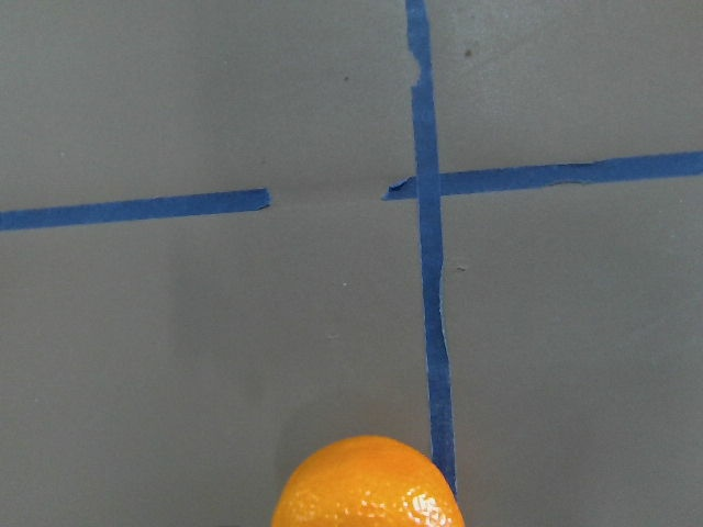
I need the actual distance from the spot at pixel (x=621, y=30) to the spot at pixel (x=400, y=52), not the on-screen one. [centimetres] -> 9.5
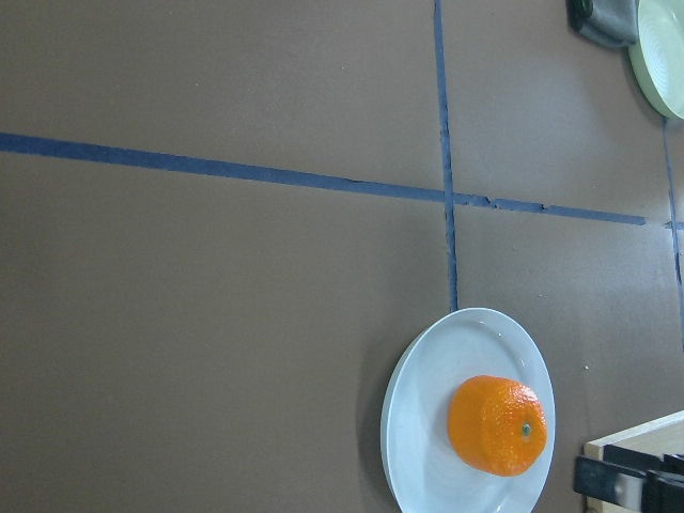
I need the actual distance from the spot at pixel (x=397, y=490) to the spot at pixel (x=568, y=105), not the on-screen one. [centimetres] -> 40.0
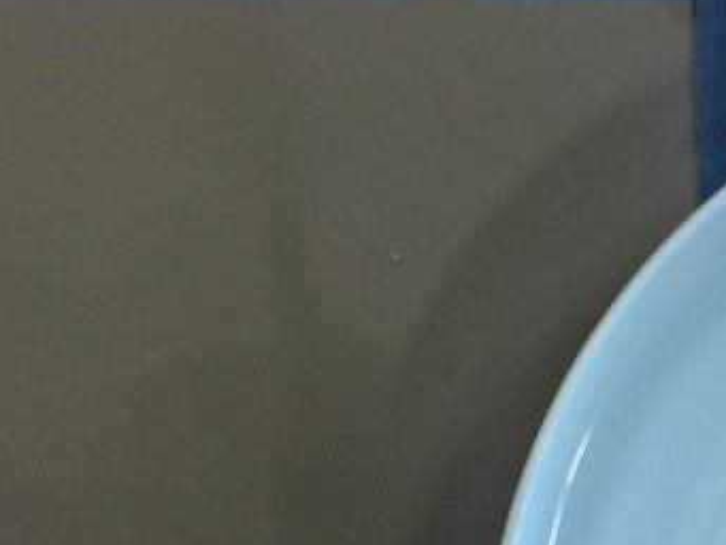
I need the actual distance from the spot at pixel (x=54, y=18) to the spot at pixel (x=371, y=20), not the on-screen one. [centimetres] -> 4.9
